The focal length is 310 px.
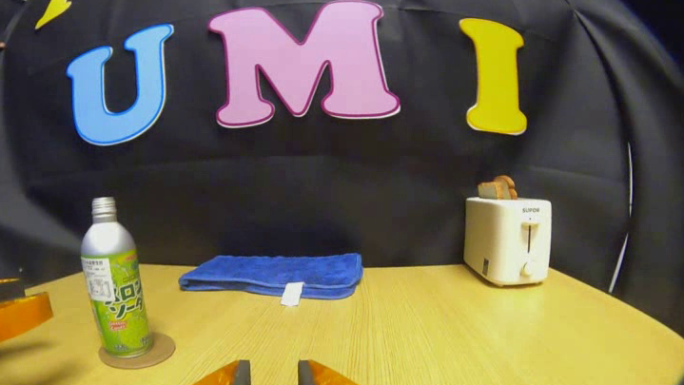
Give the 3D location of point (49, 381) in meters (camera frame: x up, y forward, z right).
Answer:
(-0.201, 0.131, -0.270)

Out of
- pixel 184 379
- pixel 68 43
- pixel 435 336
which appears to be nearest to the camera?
pixel 184 379

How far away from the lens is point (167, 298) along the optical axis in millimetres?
445

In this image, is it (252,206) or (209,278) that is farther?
(252,206)

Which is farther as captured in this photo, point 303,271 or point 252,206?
point 252,206

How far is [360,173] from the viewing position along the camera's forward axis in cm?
64.3

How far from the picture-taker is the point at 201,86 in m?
0.569

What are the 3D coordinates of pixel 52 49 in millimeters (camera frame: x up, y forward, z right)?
(495, 448, -711)

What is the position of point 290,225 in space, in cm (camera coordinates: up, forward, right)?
(-8.2, 65.9, -11.2)

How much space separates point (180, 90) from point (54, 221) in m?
0.526

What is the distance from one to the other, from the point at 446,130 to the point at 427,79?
0.420 ft

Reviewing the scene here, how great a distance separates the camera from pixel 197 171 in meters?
0.610

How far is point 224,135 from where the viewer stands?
599 mm

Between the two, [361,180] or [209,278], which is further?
[361,180]

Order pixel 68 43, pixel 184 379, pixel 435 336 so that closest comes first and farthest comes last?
1. pixel 184 379
2. pixel 435 336
3. pixel 68 43

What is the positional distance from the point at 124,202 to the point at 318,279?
50.7 centimetres

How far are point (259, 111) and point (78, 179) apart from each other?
50.0 centimetres

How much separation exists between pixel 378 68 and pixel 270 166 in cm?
32.8

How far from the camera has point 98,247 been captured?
0.216m

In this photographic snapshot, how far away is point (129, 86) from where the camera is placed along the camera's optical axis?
0.524 m

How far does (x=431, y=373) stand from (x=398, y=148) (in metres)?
0.491

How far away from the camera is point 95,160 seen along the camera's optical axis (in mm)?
557

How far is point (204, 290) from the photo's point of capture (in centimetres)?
51.0
